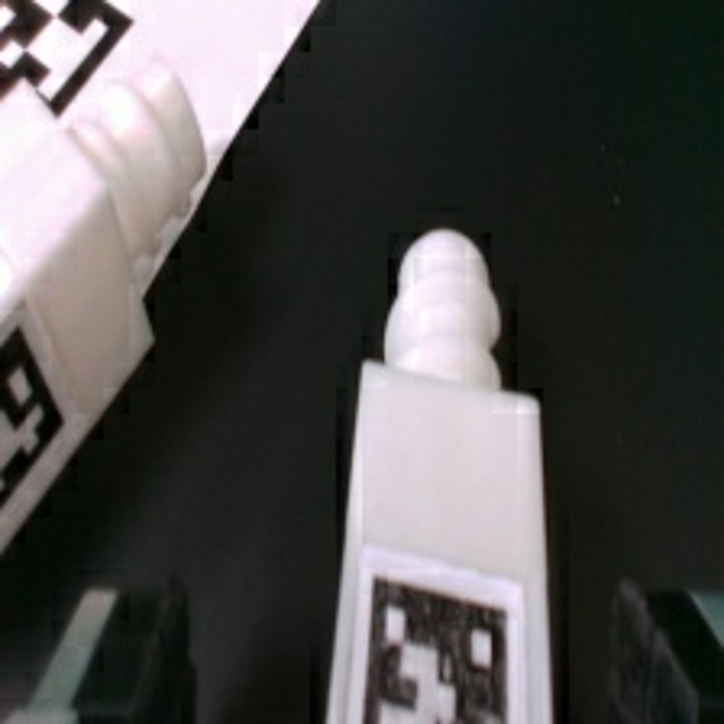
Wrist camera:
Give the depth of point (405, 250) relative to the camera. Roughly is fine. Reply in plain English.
Roughly 0.14 meters from the viewpoint.
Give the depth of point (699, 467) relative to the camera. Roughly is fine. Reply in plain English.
Roughly 0.12 meters from the viewpoint.
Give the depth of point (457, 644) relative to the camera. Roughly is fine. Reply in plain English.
Roughly 0.07 meters from the viewpoint.
